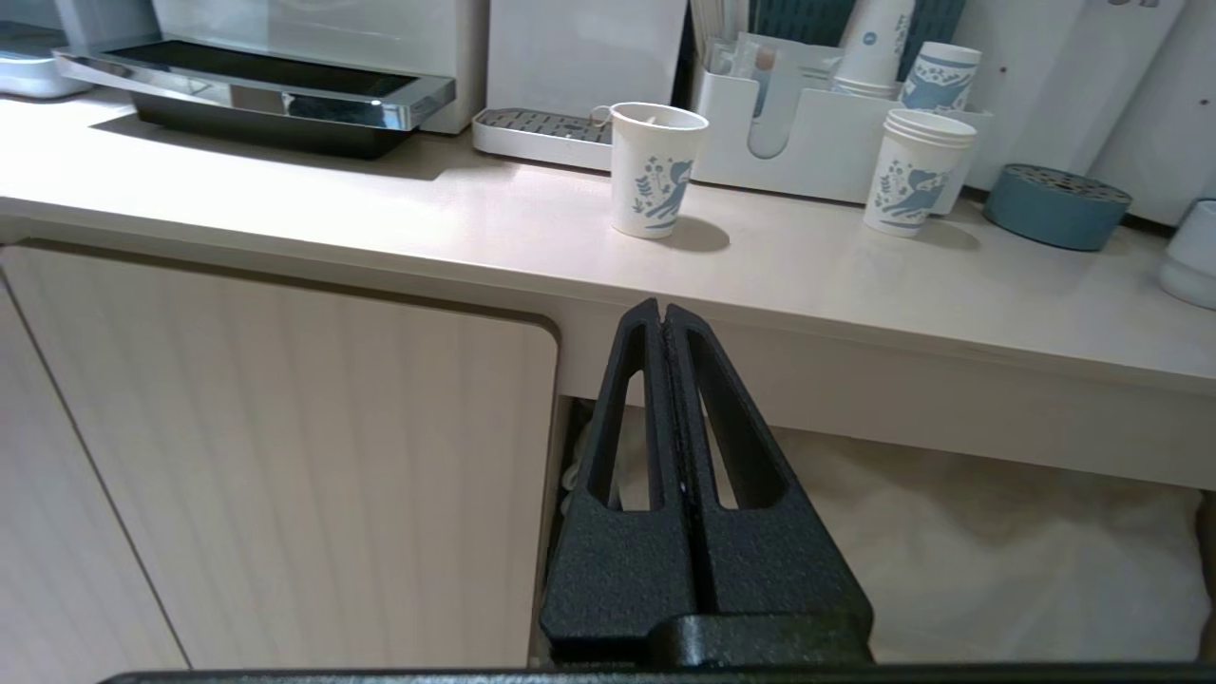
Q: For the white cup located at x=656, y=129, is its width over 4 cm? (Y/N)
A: Y
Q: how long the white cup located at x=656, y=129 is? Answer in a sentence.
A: Tip to tip, the white cup located at x=656, y=129 measures about 10.7 cm.
